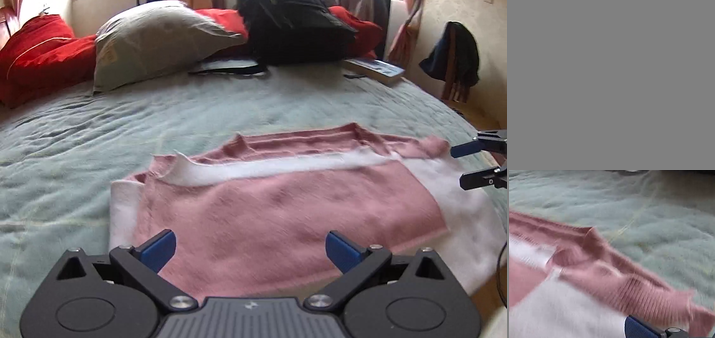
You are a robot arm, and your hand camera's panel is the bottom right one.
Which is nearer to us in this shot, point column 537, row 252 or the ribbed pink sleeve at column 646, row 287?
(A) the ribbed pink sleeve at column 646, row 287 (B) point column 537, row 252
(A) the ribbed pink sleeve at column 646, row 287
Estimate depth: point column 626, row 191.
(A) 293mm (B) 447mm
(B) 447mm
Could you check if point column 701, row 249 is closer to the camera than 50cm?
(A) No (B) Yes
(B) Yes
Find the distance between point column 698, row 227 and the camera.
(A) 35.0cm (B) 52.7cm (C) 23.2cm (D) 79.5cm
(A) 35.0cm
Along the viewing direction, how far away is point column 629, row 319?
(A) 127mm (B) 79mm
(A) 127mm
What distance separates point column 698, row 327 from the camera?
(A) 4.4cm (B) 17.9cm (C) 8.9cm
(B) 17.9cm
